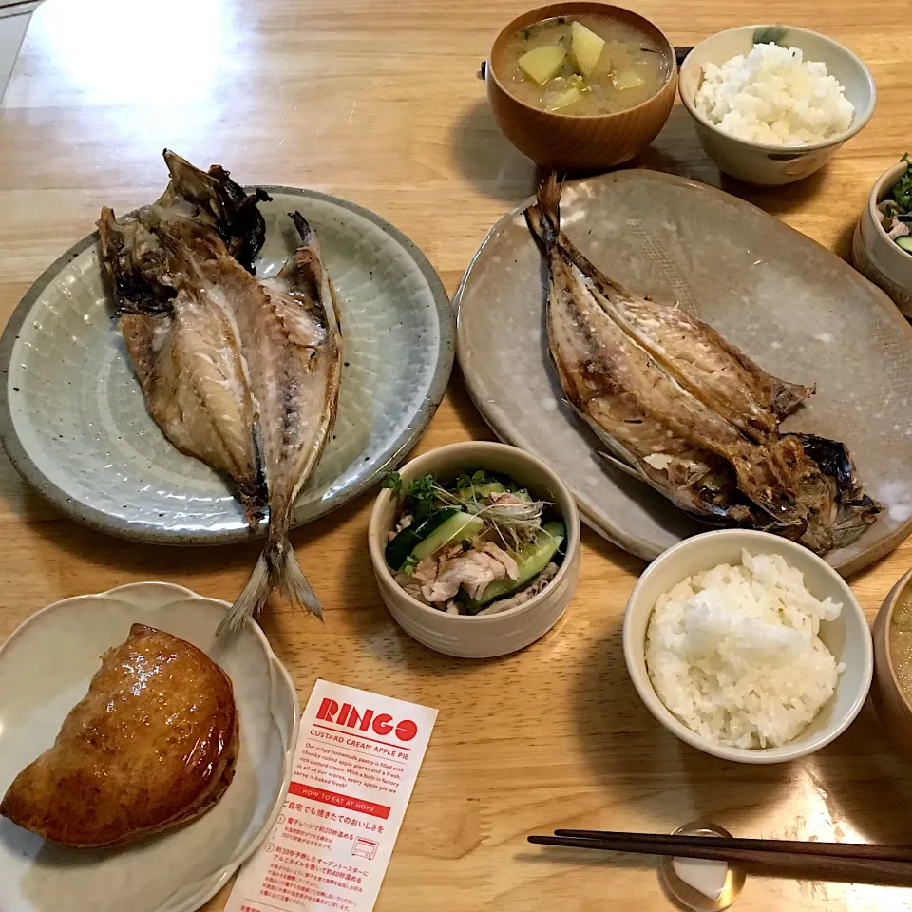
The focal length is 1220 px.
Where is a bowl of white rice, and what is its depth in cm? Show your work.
Position in the image: (747, 647)
Edge pixels: (635, 586), (861, 706)
Span in pixels = √((861 − 635)² + (706 − 586)²) = 256 px
Physical span ≈ 11.4 cm
Distance from the camera = focal length × physical span ÷ span in pixels = 1220 × 11.4 ÷ 256 = 54.3 cm
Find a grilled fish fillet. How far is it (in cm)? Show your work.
Position in the image: (232, 350)
Edge pixels: (167, 152), (312, 612)
Span in pixels = √((312 − 167)² + (612 − 152)²) = 482 px
Physical span ≈ 27.3 cm
Distance from the camera = focal length × physical span ÷ span in pixels = 1220 × 27.3 ÷ 482 = 69.1 cm
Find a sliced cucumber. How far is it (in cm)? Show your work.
Position in the image: (524, 565)
Edge pixels: (470, 614), (564, 528)
Span in pixels = √((564 − 470)² + (614 − 528)²) = 127 px
Physical span ≈ 6.2 cm
Distance from the camera = focal length × physical span ÷ span in pixels = 1220 × 6.2 ÷ 127 = 59.6 cm
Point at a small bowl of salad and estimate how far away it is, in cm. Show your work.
Position in the image: (476, 547)
Edge pixels: (442, 446), (510, 652)
Span in pixels = √((510 − 442)² + (652 − 446)²) = 217 px
Physical span ≈ 10.5 cm
Distance from the camera = focal length × physical span ÷ span in pixels = 1220 × 10.5 ÷ 217 = 59.0 cm
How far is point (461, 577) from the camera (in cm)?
57.8
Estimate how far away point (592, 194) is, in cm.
75.2
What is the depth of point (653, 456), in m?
0.636
